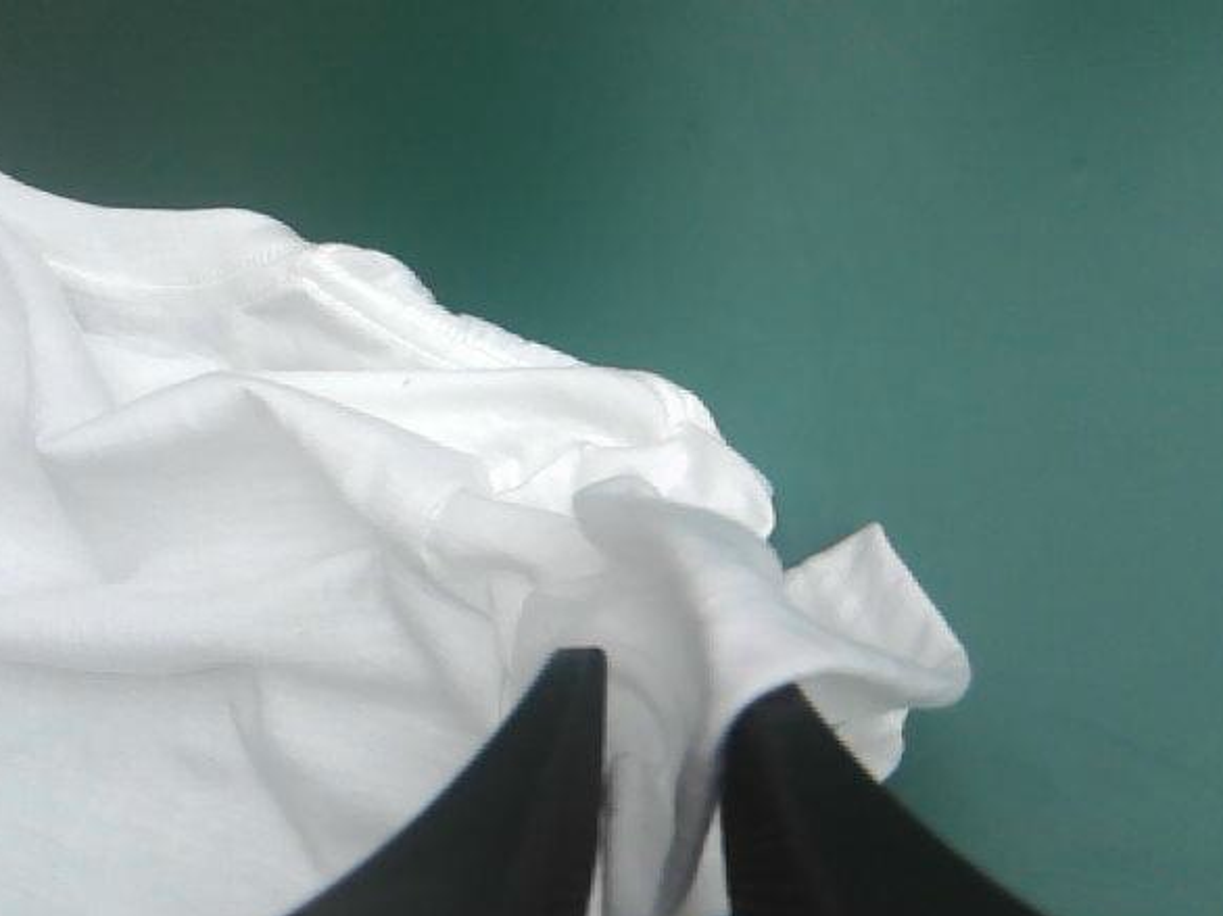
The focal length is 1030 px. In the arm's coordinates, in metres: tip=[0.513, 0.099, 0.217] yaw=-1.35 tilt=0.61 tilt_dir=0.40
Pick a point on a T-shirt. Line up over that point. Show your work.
T-shirt: pixel (301, 543)
Where the gripper would land: (715, 711)
Offset right in the picture ≈ -0.091 m
Offset up in the picture ≈ 0.035 m
Picture right, in the arm's axes = (cos(yaw), sin(yaw)) = (cos(-1.35), sin(-1.35)) = (0.219, -0.976)
Picture up, in the arm's axes = (-sin(yaw), cos(yaw)) = (0.976, 0.219)
Move = offset right × picture right + offset up × picture up = -0.091 × (0.219, -0.976) + 0.035 × (0.976, 0.219) = (0.014, 0.096) m
Target = tip + move = (0.513, 0.099) + (0.014, 0.096) = (0.527, 0.195) m
Length of the move = √(0.014² + 0.096²) = 0.097 m
Lined up before moving (within 0.02 m)? 0.097 ≥ 0.02, so no
